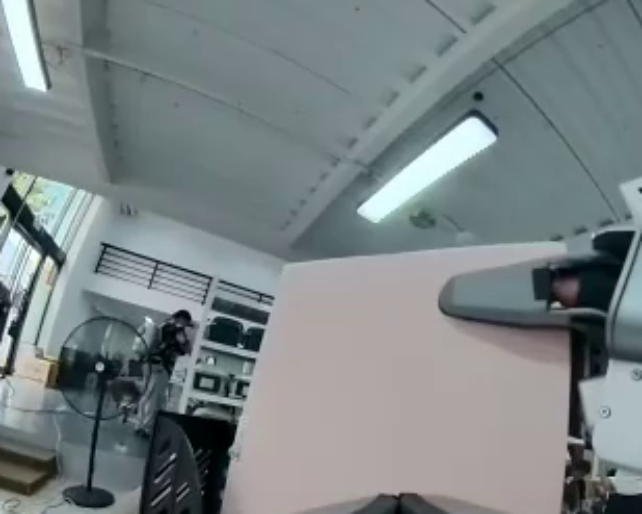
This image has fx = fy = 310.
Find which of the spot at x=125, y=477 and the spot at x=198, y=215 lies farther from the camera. The spot at x=198, y=215.
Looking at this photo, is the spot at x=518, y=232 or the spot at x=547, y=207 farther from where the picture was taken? The spot at x=518, y=232.
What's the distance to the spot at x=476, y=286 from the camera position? 0.5 ft.
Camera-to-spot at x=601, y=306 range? 0.4 ft.
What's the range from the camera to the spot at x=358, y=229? 10.9 ft.
